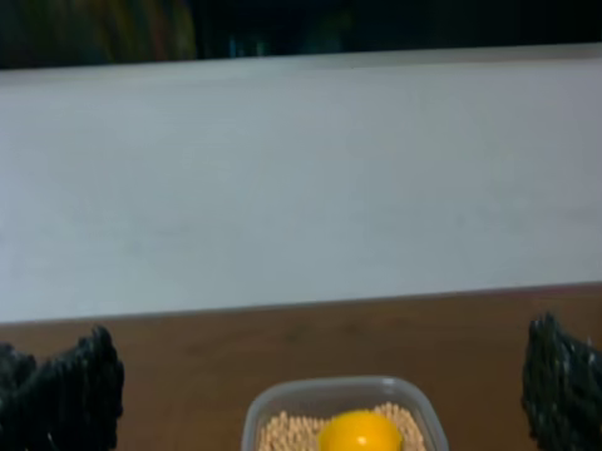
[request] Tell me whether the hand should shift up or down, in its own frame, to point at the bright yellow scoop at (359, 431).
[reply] Down.
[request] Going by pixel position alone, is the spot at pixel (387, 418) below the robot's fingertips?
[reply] Yes.
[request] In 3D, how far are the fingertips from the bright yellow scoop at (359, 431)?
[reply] 27.9 cm.
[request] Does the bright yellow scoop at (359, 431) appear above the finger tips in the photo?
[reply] No.
